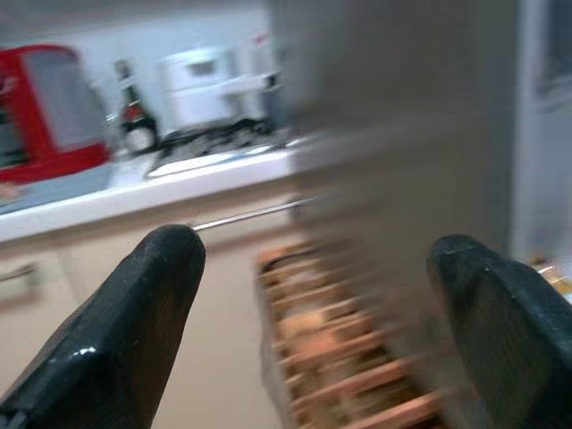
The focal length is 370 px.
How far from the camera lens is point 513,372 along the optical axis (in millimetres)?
67

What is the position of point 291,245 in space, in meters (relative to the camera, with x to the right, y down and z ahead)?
(0.008, 0.053, 0.621)

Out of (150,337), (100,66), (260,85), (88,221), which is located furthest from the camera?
(100,66)

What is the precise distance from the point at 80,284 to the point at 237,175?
11.53 inches

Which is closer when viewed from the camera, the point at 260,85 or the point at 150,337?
the point at 150,337

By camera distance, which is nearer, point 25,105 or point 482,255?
point 482,255

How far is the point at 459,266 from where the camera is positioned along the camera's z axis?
8.5 cm

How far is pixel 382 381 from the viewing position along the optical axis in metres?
0.320

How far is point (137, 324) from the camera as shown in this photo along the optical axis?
63 mm

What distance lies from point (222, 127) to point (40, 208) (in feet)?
1.417

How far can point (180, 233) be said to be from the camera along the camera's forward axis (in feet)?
0.296

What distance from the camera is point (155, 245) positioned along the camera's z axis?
0.081 m

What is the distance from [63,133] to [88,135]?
0.052m

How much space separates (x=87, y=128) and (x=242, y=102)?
0.368 meters

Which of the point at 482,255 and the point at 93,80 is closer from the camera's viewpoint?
the point at 482,255

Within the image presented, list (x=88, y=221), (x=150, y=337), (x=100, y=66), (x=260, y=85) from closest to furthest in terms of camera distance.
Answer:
(x=150, y=337) → (x=88, y=221) → (x=260, y=85) → (x=100, y=66)

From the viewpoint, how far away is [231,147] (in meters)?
0.625

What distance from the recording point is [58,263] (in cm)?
53.5

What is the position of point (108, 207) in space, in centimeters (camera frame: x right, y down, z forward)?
(-26.0, -1.0, 52.4)

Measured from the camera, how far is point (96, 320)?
0.060 metres

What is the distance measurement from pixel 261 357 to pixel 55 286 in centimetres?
36.5

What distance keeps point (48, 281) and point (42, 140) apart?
42.7 centimetres

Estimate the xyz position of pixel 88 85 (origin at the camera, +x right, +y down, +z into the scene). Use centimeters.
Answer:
(-46.9, -30.7, 85.1)
